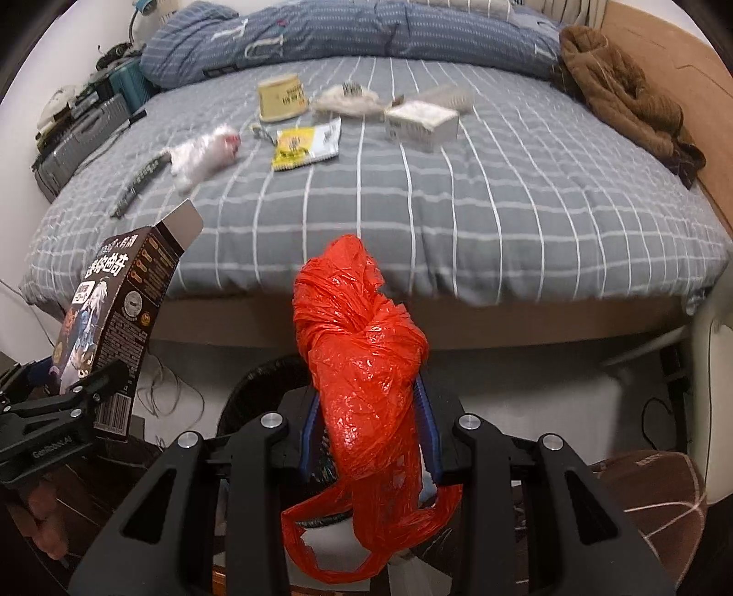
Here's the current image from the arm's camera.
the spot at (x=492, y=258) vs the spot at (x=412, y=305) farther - The spot at (x=412, y=305)
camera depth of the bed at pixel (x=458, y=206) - 25.5 cm
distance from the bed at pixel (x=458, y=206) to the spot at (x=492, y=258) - 6.0 cm
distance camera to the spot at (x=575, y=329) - 40.6 cm
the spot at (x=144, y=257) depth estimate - 14.7 cm
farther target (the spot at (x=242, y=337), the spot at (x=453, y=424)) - The spot at (x=242, y=337)
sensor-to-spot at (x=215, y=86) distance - 60.5 cm
